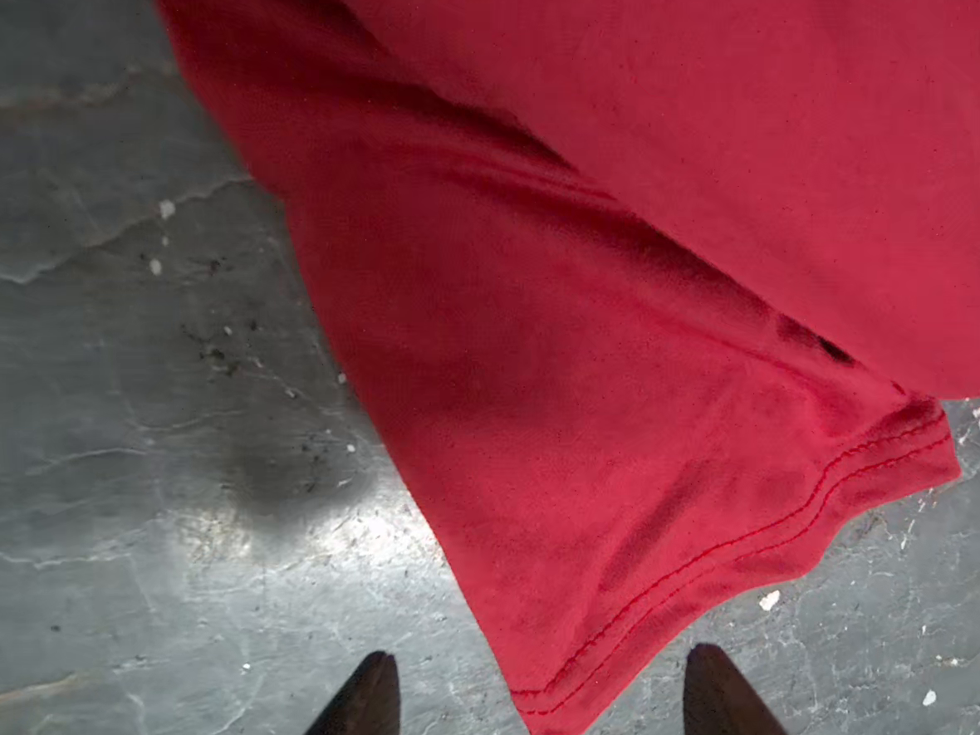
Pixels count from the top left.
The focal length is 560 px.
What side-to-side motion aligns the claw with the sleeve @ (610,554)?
19 millimetres to the right.

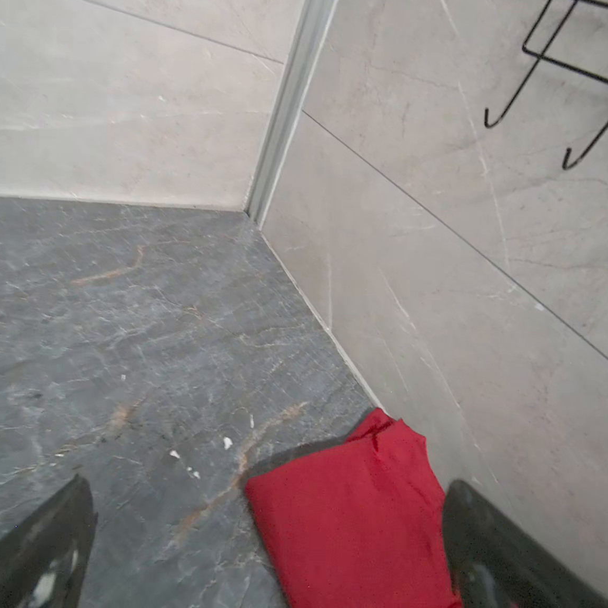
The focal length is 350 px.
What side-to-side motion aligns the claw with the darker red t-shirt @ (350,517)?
70 millimetres to the right.

